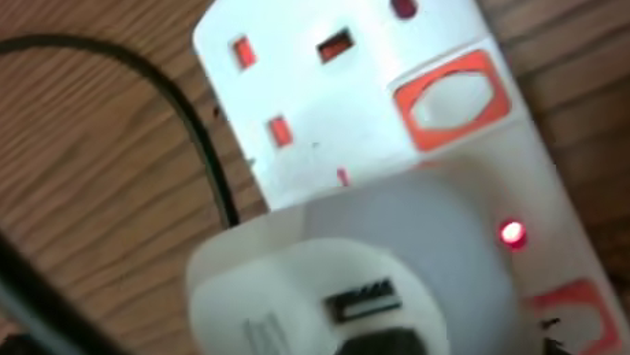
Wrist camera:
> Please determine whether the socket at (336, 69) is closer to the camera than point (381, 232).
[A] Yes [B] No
[B]
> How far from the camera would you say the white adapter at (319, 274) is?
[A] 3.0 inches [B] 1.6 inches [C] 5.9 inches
[A]
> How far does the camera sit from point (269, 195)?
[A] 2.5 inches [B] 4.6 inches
[B]
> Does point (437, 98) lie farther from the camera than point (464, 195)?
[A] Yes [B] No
[A]
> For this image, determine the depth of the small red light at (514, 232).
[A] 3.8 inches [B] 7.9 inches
[A]
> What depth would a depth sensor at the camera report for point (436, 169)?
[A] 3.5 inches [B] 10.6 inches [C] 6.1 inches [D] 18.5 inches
[A]
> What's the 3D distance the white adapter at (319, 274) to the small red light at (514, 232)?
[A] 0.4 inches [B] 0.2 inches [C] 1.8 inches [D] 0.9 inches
[C]
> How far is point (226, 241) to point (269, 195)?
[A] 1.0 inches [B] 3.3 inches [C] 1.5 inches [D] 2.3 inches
[A]
